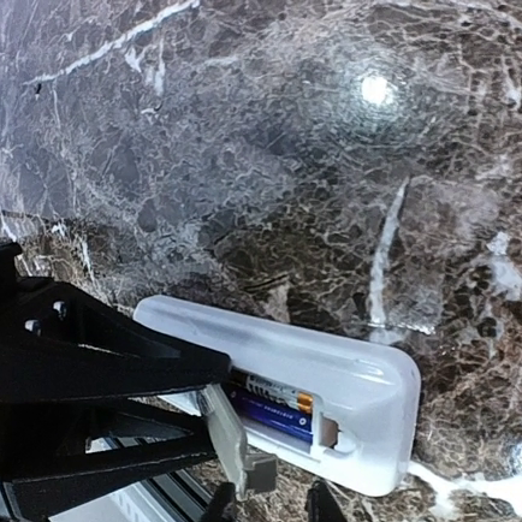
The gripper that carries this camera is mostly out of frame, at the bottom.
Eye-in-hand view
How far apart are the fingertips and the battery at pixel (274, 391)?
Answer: 4 centimeters.
